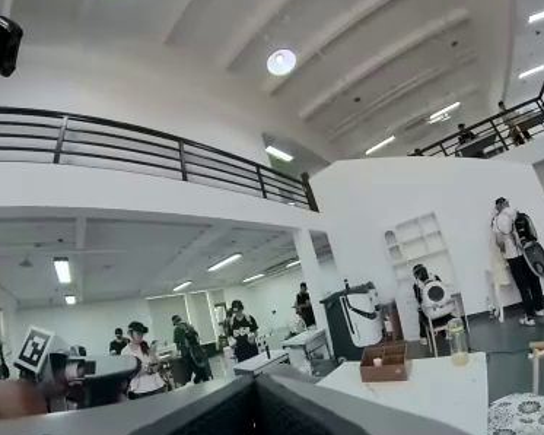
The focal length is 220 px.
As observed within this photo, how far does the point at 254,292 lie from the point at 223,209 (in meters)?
5.709

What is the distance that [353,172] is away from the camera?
14.195 feet

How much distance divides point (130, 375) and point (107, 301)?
722.2 centimetres

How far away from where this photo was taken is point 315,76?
556.7cm

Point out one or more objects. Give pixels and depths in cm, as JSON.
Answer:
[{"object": "box", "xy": [384, 362], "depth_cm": 72.6}]

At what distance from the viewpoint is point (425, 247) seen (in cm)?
321.0

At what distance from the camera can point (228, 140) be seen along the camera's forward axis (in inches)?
155.93

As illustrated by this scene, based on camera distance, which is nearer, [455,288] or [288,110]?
[455,288]

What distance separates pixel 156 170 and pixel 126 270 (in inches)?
105.24

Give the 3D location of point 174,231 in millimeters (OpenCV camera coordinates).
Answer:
(-1461, 170, 3130)

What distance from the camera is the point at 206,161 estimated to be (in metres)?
3.335

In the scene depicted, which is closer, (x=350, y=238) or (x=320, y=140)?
(x=350, y=238)

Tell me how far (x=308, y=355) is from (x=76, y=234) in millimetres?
3461

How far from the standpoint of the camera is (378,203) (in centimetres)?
389.1

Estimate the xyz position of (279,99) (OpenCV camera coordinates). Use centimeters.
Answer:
(22.5, -328.3, 604.2)

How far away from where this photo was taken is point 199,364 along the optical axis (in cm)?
367.1

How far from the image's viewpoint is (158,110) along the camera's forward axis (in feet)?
10.106

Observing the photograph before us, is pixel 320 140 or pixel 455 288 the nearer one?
pixel 455 288
